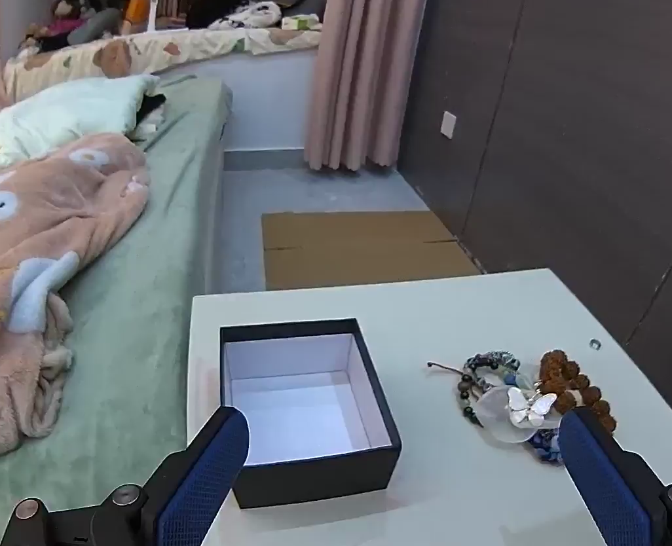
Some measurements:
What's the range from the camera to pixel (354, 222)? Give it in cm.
about 145.4 cm

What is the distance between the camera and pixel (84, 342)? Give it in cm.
about 33.1 cm

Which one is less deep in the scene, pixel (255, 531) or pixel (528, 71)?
pixel (255, 531)

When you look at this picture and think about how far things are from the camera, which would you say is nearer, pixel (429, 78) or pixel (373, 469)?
pixel (373, 469)

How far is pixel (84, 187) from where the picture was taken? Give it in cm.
about 51.3 cm

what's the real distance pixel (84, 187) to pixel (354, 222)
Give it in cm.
about 104.4 cm

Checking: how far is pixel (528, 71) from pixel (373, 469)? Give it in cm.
about 109.9 cm

